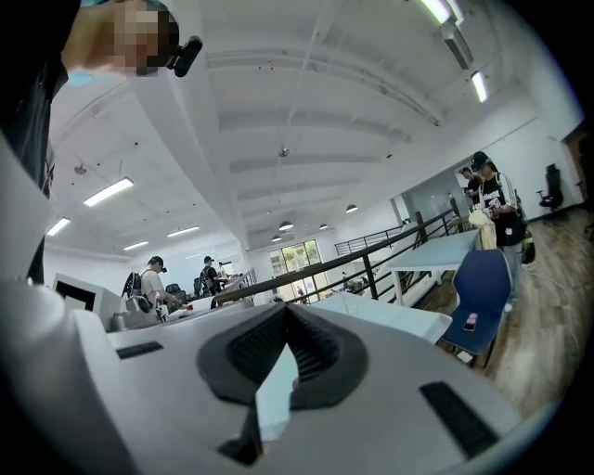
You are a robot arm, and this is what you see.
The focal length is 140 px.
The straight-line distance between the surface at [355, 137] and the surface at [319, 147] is 1.01 meters.
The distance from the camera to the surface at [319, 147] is 3.27 meters.
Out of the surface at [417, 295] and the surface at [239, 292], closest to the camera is the surface at [239, 292].
